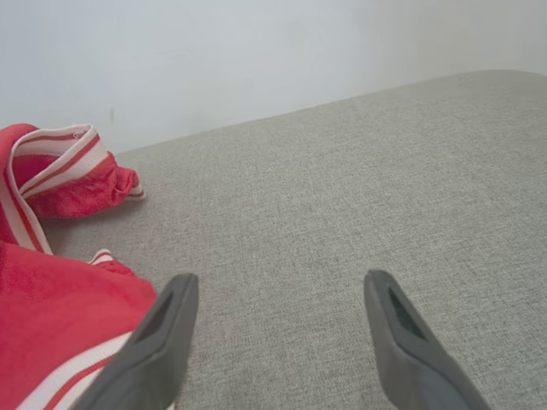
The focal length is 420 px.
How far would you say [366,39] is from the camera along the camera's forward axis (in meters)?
0.577

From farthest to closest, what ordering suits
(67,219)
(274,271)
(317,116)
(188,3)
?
(188,3) > (317,116) > (67,219) > (274,271)

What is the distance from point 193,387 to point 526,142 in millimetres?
266

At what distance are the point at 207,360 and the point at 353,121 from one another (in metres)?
0.260

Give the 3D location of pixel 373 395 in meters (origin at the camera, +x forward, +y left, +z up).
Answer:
(0.147, -0.038, -0.072)

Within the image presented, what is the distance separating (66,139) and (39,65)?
1.182 ft

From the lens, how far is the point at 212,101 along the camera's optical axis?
0.591 meters

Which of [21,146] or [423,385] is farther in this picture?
[21,146]

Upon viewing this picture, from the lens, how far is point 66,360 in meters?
0.165

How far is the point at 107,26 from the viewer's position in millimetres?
542

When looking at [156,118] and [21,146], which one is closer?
[21,146]

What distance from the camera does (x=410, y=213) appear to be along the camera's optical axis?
23.3 centimetres

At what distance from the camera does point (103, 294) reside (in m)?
0.193

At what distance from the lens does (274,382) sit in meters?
0.159

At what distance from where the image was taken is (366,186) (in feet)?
0.867

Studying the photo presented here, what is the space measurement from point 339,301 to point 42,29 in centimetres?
52.4

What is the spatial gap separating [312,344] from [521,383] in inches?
3.20

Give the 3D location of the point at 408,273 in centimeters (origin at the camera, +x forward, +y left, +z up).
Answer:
(19.4, -6.5, -3.3)

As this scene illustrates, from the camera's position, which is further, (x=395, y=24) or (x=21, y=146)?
(x=395, y=24)

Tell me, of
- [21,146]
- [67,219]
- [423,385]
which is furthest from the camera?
[67,219]

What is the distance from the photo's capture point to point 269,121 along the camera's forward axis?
41.7cm

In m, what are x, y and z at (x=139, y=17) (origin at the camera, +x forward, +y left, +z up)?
(0.542, 0.157, 0.220)

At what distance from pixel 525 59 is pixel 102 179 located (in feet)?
1.972
